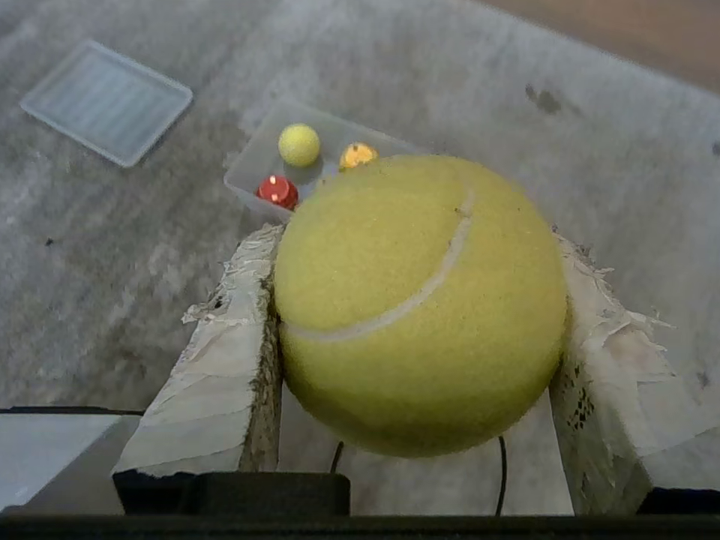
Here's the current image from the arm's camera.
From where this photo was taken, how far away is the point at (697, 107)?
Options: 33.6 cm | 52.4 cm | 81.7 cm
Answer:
81.7 cm
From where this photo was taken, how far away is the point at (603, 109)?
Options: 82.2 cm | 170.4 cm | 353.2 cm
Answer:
82.2 cm
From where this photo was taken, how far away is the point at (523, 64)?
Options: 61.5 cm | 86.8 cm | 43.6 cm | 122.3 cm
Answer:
86.8 cm
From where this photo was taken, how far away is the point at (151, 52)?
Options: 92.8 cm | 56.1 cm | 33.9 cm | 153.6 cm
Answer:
92.8 cm
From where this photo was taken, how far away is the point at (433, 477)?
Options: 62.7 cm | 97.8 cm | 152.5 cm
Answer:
62.7 cm
